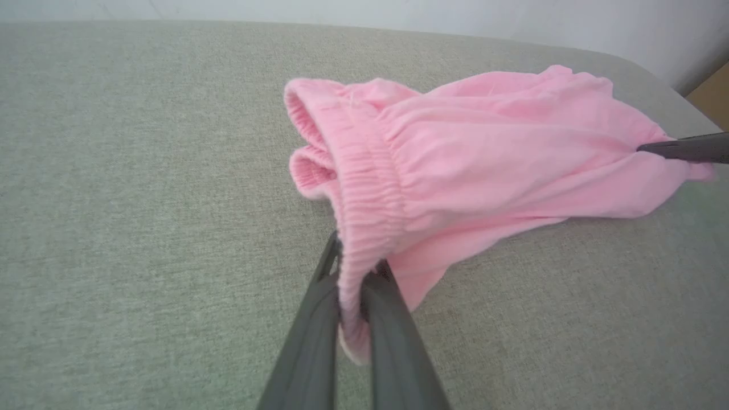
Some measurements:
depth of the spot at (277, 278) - 13.3 cm.
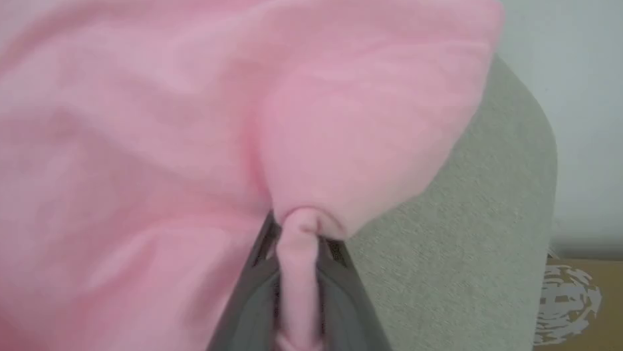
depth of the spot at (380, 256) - 19.7 cm.
